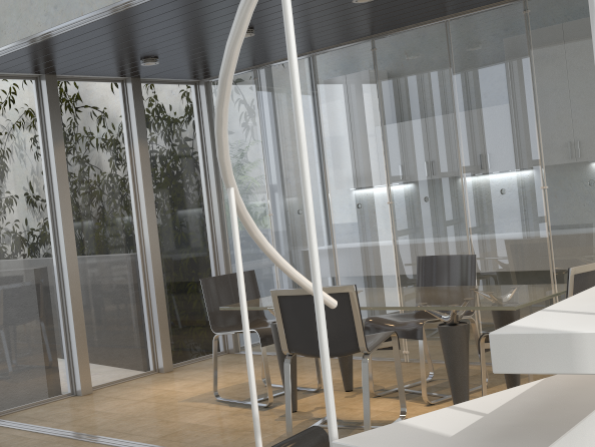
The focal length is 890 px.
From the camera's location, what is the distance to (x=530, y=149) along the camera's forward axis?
6.54 metres

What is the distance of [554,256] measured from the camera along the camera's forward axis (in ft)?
21.3

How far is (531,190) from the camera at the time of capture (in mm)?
6563

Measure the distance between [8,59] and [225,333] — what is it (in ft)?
8.46

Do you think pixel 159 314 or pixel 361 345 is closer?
pixel 361 345

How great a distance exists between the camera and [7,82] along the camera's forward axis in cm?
712

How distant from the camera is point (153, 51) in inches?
269

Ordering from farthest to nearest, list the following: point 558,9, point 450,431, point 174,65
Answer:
1. point 174,65
2. point 558,9
3. point 450,431

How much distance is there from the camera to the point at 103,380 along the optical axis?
7.64 m

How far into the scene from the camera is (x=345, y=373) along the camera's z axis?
6.49 metres

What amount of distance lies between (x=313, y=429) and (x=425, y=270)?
3861 millimetres

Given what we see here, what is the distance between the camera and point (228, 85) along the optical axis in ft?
6.00

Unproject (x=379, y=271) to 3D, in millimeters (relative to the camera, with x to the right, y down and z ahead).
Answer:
(681, 399, 7506)

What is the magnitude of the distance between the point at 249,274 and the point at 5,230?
200 centimetres

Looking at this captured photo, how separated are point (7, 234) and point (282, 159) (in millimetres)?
2531

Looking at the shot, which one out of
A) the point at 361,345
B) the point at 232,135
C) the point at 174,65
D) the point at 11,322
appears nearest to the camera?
the point at 361,345

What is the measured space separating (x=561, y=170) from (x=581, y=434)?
16.9 ft

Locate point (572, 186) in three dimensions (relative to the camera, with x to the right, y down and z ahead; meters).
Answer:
(1.93, -0.26, 6.37)

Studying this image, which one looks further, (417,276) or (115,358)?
(115,358)

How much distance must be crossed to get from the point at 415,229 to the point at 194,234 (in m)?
2.36

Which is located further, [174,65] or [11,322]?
[174,65]

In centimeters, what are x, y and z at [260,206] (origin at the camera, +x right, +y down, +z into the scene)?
(-34, -15, 830)

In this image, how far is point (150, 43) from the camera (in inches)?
256
